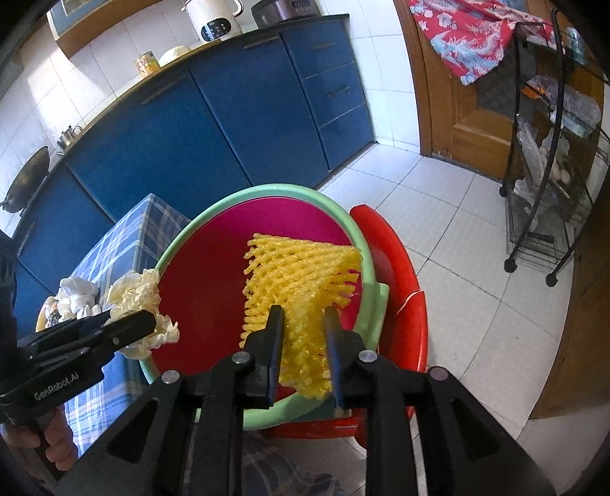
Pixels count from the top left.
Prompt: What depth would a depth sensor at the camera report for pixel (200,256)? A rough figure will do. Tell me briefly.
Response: Somewhere near 11 inches.

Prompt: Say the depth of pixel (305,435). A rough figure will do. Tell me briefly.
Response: Close to 12 inches.

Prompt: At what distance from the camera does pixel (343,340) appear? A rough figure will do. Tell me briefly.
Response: 4 inches, roughly.

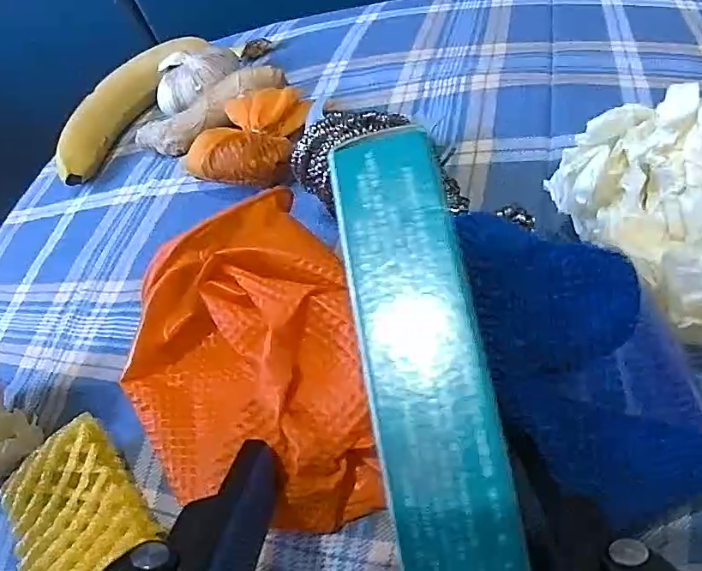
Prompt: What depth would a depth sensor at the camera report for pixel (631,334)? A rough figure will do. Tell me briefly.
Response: Somewhere near 4 inches.

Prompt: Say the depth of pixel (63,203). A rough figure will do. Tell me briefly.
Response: Close to 12 inches.

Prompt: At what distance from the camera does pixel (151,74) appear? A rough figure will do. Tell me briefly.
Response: 13 inches, roughly.

